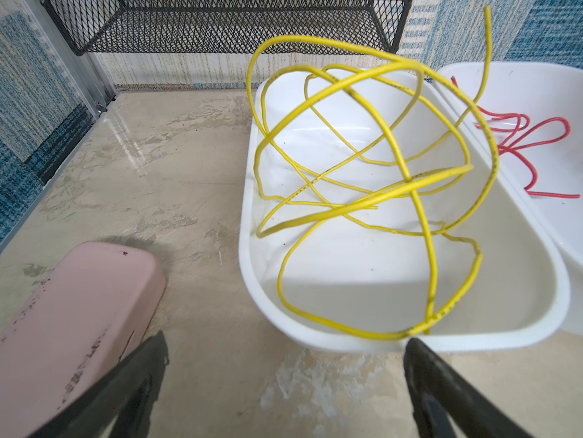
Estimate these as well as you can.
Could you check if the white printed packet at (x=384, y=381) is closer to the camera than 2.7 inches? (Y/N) not visible
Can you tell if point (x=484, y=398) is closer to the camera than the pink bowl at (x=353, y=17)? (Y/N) can't see any pink bowl
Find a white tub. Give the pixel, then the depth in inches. (x=246, y=243), 5.0 inches
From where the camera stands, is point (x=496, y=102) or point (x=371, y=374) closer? point (x=371, y=374)
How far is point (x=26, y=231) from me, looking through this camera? 8.2 inches
